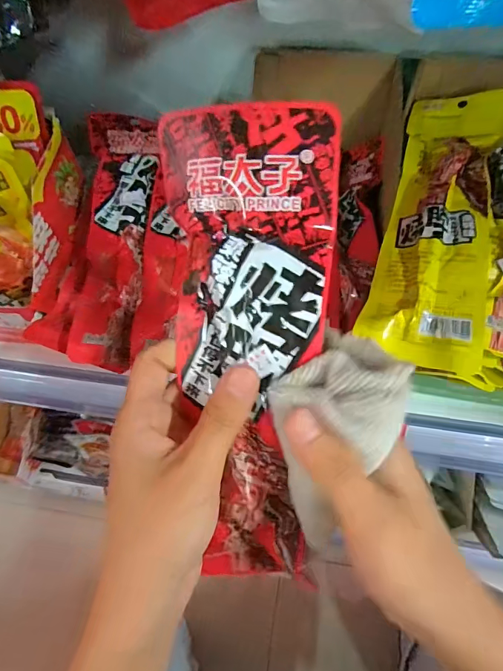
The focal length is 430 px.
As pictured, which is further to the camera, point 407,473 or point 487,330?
point 487,330

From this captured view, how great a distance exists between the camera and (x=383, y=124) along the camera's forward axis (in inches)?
15.40

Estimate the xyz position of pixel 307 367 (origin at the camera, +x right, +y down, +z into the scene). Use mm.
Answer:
(24, 14, 185)

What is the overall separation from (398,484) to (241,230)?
4.86 inches

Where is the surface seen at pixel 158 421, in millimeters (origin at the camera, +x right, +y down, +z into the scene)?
(-44, 41, 201)

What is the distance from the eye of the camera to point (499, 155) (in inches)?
13.08

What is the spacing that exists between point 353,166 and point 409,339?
0.22m

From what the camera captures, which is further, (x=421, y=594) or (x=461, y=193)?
(x=461, y=193)

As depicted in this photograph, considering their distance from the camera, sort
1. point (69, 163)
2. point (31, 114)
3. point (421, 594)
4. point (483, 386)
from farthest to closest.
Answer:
point (69, 163)
point (31, 114)
point (483, 386)
point (421, 594)

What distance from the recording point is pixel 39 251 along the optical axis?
0.33 meters

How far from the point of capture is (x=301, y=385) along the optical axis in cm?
18.3

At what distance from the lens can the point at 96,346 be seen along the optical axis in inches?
11.18

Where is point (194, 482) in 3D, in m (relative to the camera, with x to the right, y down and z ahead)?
(-0.024, 0.062, 0.178)

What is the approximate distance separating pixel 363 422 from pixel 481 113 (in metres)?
0.31

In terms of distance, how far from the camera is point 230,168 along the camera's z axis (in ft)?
0.56

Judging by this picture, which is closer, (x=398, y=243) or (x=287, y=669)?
(x=398, y=243)

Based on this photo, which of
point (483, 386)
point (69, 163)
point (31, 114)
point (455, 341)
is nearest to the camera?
point (455, 341)

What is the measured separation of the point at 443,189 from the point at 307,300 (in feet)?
0.62

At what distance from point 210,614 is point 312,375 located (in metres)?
0.69

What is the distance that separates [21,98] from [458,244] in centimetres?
33.3

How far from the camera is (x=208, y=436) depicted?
0.18 m

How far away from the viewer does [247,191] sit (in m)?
0.17

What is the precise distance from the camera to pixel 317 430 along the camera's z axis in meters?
0.17
